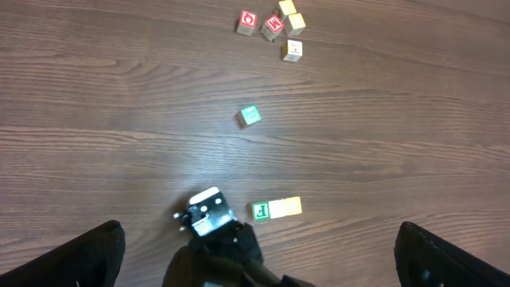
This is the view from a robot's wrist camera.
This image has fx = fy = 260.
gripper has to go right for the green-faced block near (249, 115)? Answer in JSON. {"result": false}
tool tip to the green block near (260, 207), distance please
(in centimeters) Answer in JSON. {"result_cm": 35.7}
